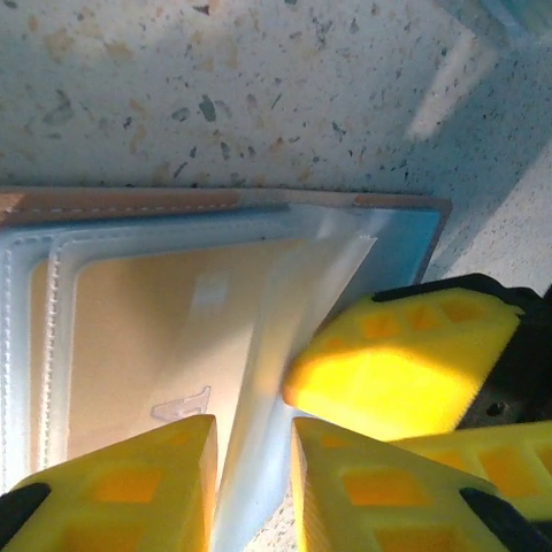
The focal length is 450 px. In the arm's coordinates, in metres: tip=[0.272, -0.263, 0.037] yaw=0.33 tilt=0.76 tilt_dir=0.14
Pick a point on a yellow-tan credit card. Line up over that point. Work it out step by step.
Yellow-tan credit card: at (138, 334)
Going straight down, the gripper lands at: (185, 376)
Gap right in the image ≈ -0.009 m
Gap up in the image ≈ 0.019 m
Image right, in the arm's axes = (cos(yaw), sin(yaw)) = (cos(0.33), sin(0.33)) = (0.946, 0.324)
Image up, in the arm's axes = (-sin(yaw), cos(yaw)) = (-0.324, 0.946)
Move = gap right × image right + gap up × image up = -0.009 × (0.946, 0.324) + 0.019 × (-0.324, 0.946) = (-0.015, 0.015) m
Goal = tip + move = (0.272, -0.263) + (-0.015, 0.015) = (0.257, -0.248) m
Distance to move = √((-0.015)² + 0.015²) = 0.021 m
Lined up before moving (within 0.02 m)? 0.021 ≥ 0.02, so no
